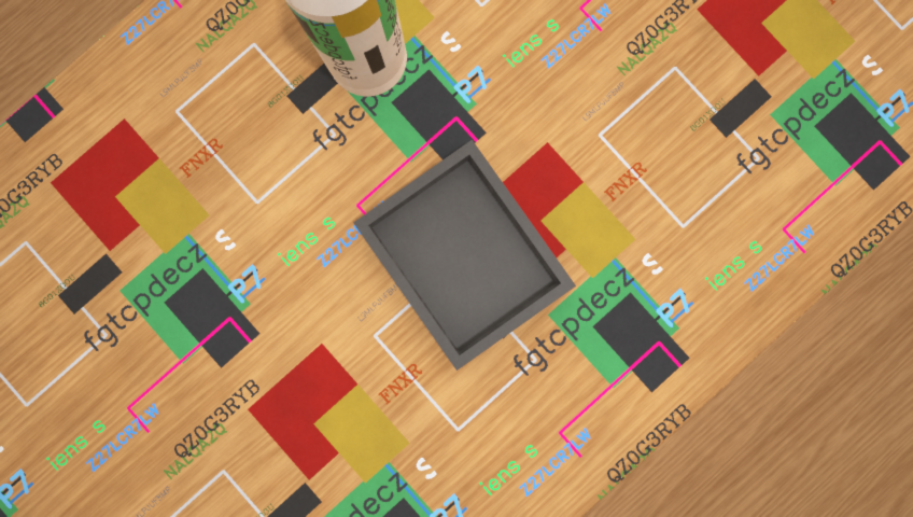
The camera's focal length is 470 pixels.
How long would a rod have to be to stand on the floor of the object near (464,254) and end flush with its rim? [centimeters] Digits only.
2
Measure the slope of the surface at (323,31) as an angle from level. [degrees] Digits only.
90
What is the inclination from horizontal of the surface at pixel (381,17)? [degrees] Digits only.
90
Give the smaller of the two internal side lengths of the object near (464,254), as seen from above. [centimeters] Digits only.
10
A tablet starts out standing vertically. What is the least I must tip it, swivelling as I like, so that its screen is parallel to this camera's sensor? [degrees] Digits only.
88
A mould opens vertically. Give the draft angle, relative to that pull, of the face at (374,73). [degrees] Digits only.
0
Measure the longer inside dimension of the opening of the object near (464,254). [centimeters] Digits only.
13
